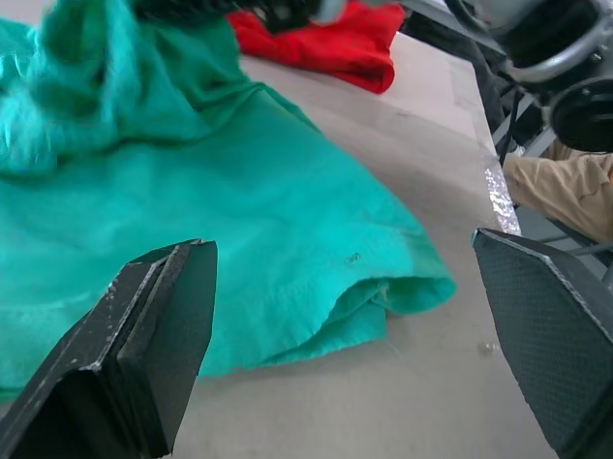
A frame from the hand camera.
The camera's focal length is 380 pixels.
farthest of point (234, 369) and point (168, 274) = point (234, 369)
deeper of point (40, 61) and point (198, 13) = point (198, 13)
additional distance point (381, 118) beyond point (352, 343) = 0.191 metres
